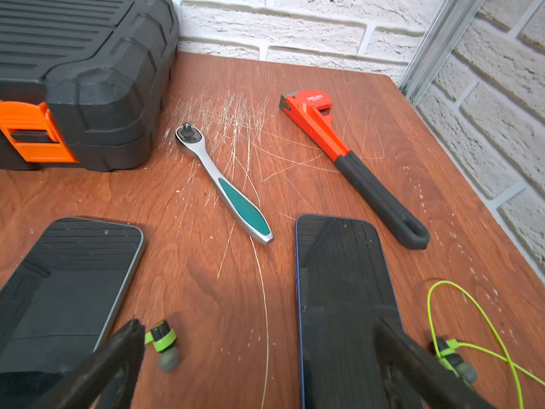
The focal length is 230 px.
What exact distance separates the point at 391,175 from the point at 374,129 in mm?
82

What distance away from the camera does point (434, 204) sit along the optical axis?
0.250 m

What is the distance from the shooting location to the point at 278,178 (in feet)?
0.755

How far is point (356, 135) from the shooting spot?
0.298m

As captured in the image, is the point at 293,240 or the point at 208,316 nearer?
the point at 208,316

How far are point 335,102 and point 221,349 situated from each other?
0.321 meters

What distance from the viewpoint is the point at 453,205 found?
0.255m

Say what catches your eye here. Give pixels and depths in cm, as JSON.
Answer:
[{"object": "teal grip", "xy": [226, 184], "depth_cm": 20.4}, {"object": "dark-and-green earbud", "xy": [164, 339], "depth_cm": 13.1}, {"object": "red pipe wrench", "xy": [332, 141], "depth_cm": 25.8}, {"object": "blue-edged black phone", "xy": [343, 301], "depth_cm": 16.1}]

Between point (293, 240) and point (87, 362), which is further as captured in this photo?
point (293, 240)

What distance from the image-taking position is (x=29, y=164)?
0.177 meters

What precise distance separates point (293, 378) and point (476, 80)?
1.376 ft

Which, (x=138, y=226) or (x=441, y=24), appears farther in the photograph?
(x=441, y=24)

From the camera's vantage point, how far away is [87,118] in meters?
0.151

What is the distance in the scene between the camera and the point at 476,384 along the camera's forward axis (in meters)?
0.157

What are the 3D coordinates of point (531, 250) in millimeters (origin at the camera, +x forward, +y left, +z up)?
(269, -281, -46)

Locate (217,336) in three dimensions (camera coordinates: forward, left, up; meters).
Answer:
(0.144, 0.035, -0.077)

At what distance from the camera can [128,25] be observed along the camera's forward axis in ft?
0.691

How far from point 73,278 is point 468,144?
46.5 cm
